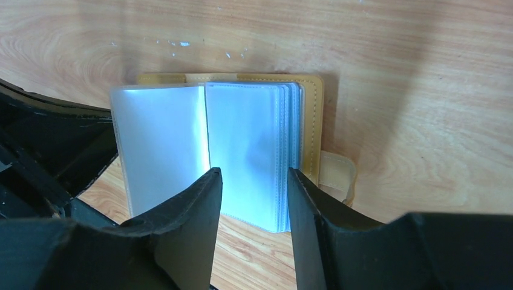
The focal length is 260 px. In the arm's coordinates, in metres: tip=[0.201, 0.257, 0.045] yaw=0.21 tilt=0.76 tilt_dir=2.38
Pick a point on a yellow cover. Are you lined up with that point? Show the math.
Yellow cover: pixel (315, 121)
Going straight down, the gripper lands at: (253, 167)
Offset right in the picture ≈ 0.032 m
Offset up in the picture ≈ 0.029 m
Picture right, in the arm's axes = (cos(yaw), sin(yaw)) = (cos(0.21), sin(0.21)) = (0.978, 0.208)
Picture up, in the arm's axes = (-sin(yaw), cos(yaw)) = (-0.208, 0.978)
Move = offset right × picture right + offset up × picture up = 0.032 × (0.978, 0.208) + 0.029 × (-0.208, 0.978) = (0.025, 0.035) m
Target = tip + move = (0.201, 0.257) + (0.025, 0.035) = (0.226, 0.292) m
Distance to move = √(0.025² + 0.035²) = 0.043 m
Lined up (within 0.02 m)? 0.043 ≥ 0.02, so no
